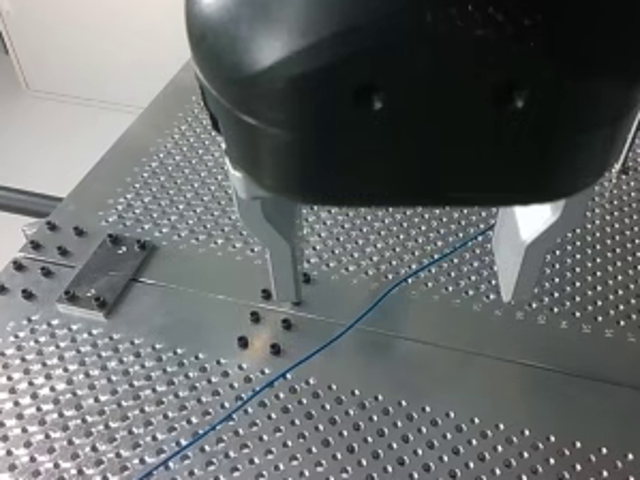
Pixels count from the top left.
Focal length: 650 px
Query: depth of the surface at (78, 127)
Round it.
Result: I'd estimate 82 inches.
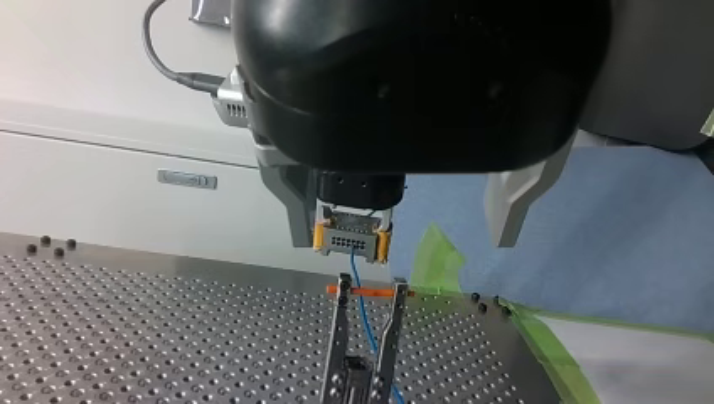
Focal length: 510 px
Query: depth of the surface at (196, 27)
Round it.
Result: I'd estimate 49 inches.
